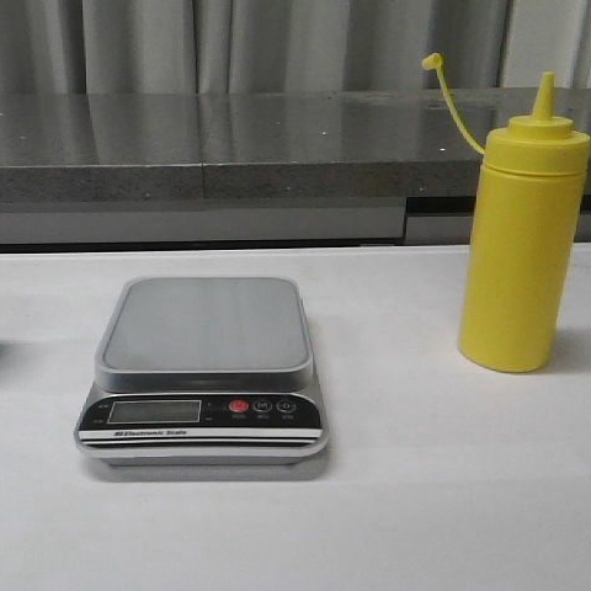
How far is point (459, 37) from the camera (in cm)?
125.1
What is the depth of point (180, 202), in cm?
65.1
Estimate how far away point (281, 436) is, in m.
0.342
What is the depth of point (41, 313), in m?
0.531
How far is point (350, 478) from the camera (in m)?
0.339
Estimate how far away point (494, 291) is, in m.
0.420
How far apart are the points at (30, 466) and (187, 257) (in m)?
0.332
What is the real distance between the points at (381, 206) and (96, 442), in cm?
43.3
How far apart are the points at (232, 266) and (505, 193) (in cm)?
29.6
